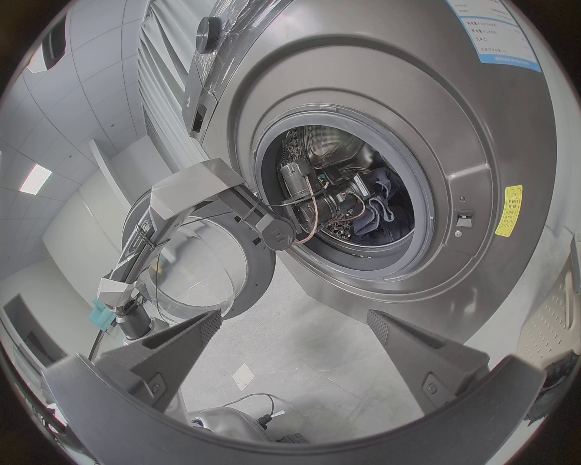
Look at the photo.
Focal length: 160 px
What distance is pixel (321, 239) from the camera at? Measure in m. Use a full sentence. Pixel (321, 239) is at a depth of 0.417 m.
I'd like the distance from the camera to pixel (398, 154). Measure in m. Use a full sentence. The camera sees pixel (398, 154) at a depth of 0.121 m.
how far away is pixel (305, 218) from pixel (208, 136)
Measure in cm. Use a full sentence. A string stretched from pixel (208, 136) to pixel (305, 218) would measure 29.4 cm.
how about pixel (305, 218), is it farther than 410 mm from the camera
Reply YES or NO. NO
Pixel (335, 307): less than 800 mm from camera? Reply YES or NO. YES
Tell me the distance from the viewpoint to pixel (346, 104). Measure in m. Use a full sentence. The depth of pixel (346, 104) is 0.122 m.
